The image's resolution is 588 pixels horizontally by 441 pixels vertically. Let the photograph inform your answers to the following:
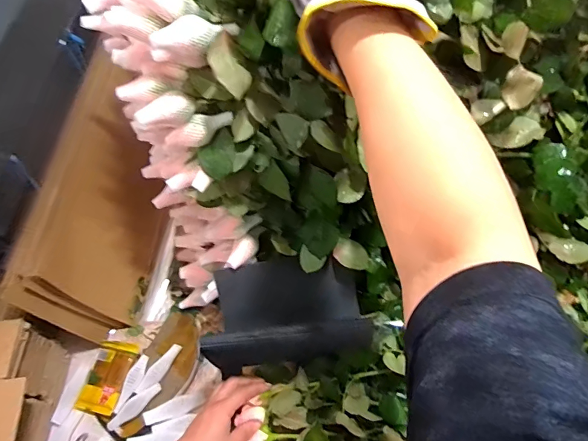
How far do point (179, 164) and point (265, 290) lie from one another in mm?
233

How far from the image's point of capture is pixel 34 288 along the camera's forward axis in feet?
1.870

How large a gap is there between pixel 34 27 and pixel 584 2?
765 millimetres

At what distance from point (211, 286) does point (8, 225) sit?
0.955 feet

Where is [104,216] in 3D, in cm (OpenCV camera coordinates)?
(-32.6, -0.7, 69.8)

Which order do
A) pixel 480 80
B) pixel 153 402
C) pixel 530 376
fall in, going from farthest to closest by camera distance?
pixel 153 402 > pixel 480 80 > pixel 530 376

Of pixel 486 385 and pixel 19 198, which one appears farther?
pixel 19 198

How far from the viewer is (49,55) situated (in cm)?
65.3

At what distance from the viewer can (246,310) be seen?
0.629m

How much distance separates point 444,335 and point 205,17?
376mm

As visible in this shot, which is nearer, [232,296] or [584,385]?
[584,385]

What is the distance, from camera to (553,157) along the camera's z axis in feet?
1.737

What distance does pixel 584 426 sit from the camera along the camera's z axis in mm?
170

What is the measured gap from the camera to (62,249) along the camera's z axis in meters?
0.614

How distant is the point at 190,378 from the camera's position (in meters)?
0.644

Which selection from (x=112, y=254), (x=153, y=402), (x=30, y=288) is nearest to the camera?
(x=30, y=288)

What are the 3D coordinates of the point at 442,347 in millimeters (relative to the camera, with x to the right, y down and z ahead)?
(75, 64, 204)

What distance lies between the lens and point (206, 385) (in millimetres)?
653

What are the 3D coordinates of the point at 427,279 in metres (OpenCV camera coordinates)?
(0.081, 0.036, 0.246)

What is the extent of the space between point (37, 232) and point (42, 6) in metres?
0.349

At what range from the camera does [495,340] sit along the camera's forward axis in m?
0.194

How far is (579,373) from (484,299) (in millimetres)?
50

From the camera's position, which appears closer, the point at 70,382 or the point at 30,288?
the point at 30,288
